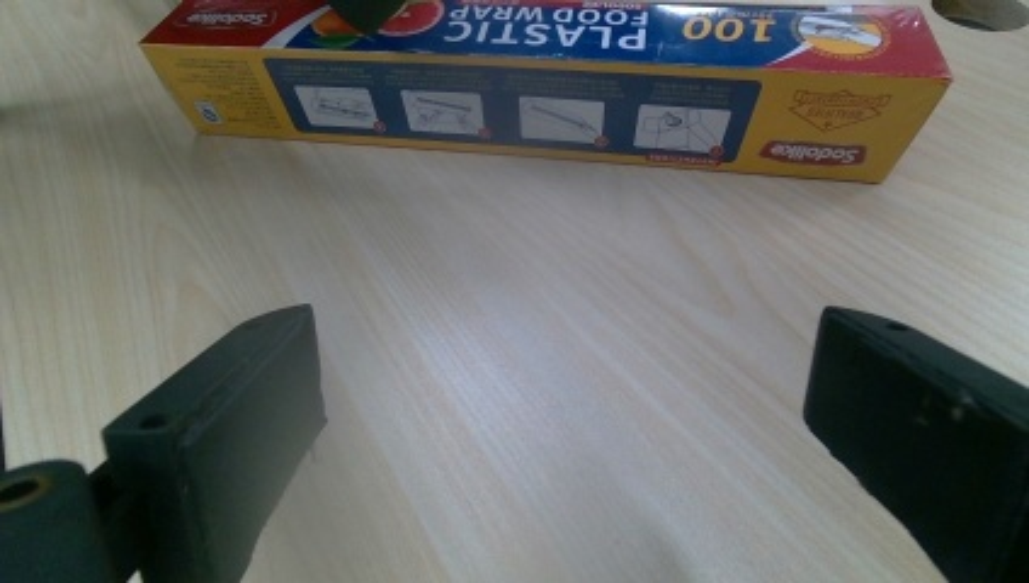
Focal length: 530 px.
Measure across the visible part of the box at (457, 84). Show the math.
Physical size ≈ 33.2 cm
Opposite edges: (163, 78), (939, 95)
Size in the image = √((939 - 163)² + (95 - 78)²) = 776 px
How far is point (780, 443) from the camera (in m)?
0.17
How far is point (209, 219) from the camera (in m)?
0.24
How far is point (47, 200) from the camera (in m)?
0.26
